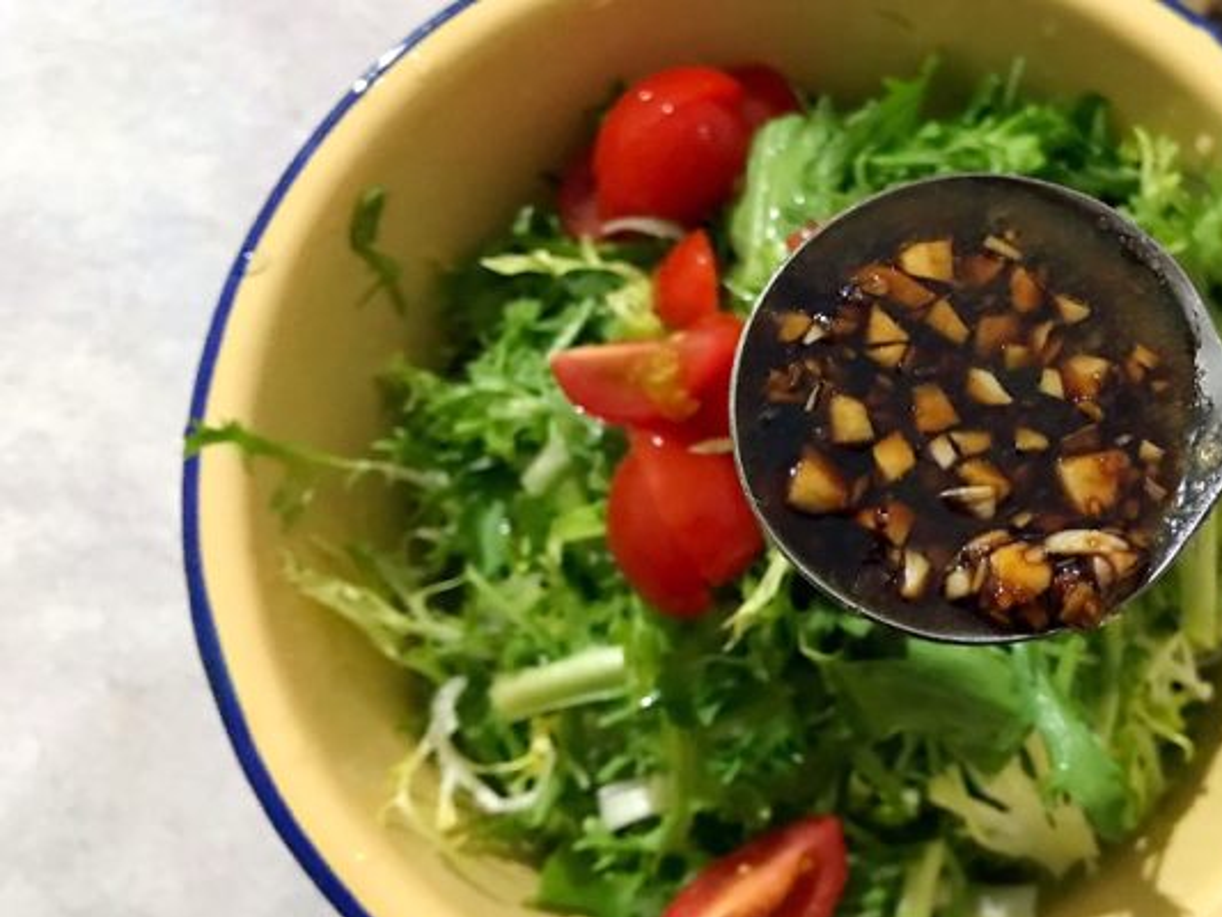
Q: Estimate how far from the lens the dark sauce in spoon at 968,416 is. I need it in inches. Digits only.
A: 14.1
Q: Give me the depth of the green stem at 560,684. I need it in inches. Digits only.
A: 15.5
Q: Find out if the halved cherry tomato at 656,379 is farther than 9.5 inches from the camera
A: Yes.
